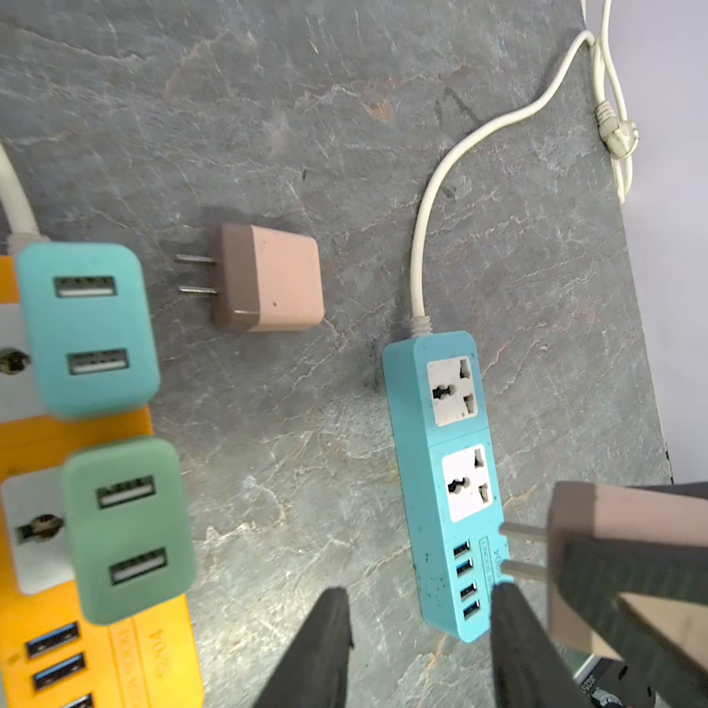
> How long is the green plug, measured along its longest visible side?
about 41 millimeters
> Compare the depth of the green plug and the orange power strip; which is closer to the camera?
the green plug
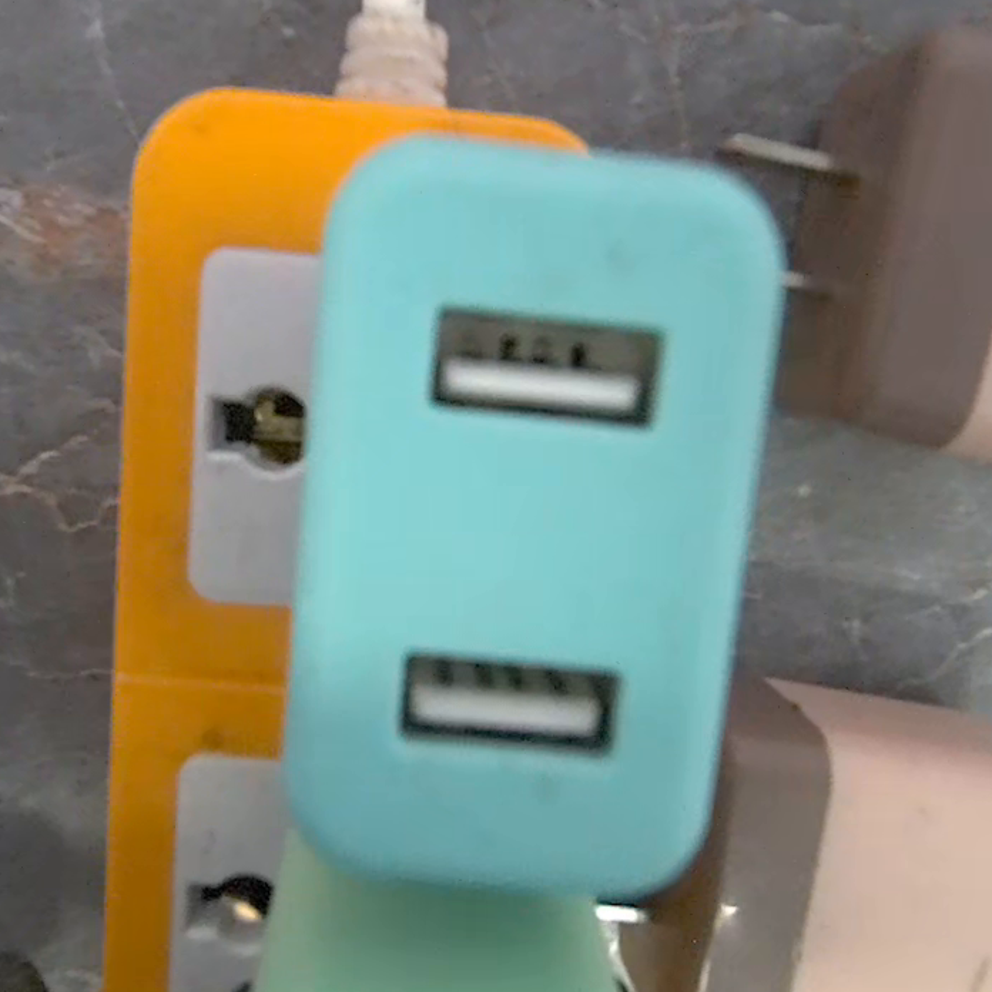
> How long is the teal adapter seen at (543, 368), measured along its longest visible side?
about 39 millimeters
